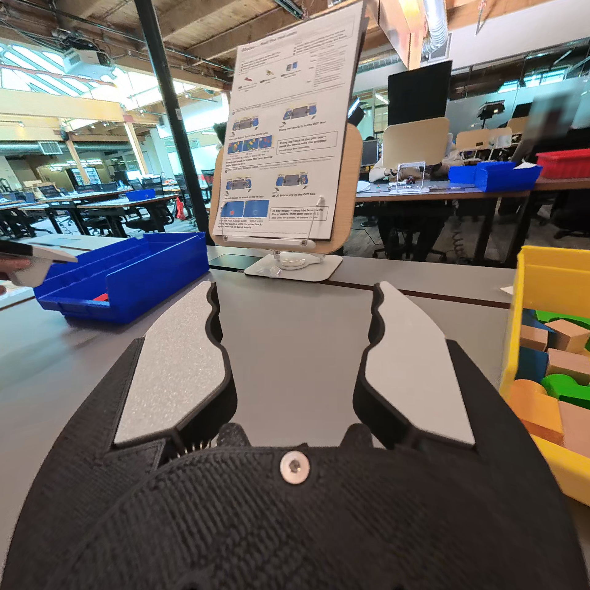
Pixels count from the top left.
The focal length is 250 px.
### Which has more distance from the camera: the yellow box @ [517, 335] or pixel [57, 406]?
pixel [57, 406]

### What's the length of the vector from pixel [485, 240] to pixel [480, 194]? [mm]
around 530 millimetres

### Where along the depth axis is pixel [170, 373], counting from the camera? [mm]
around 74 millimetres

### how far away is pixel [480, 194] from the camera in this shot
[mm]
around 1278 millimetres

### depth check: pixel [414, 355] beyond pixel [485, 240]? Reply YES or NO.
NO

